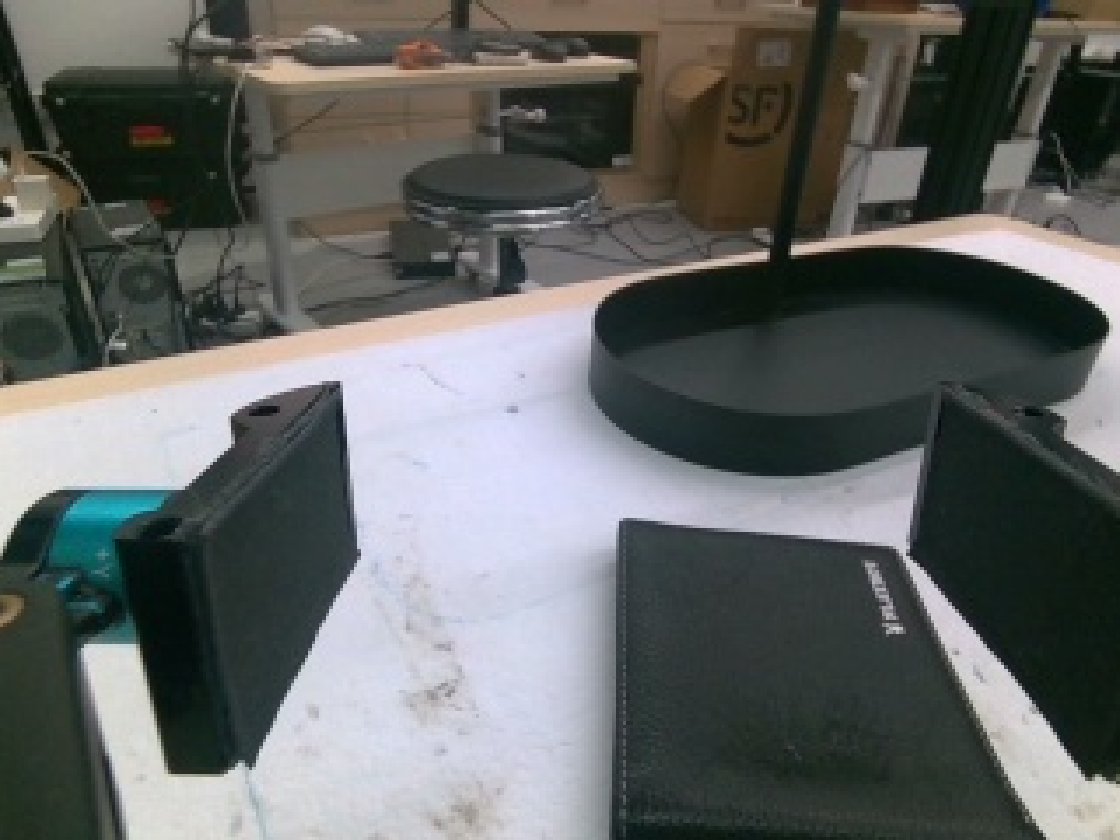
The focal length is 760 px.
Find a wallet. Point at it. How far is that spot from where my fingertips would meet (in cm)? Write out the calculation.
Where the fingertips would meet: at (632, 470), depth ≈ 11.4 cm
Wallet: at (782, 694), depth ≈ 20.4 cm
Forward = object depth − fingertip depth = 20.4 − 11.4 = 9.0 cm
Right of the fingertips ≈ 4.8 cm
Down from the fingertips ≈ 6.7 cm
Total distance = √(forward² + right² + down²) = √(9.0² + 4.8² + 6.7²) = 12.2 cm
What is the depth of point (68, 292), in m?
1.270
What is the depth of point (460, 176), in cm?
119.4
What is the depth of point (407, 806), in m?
0.189
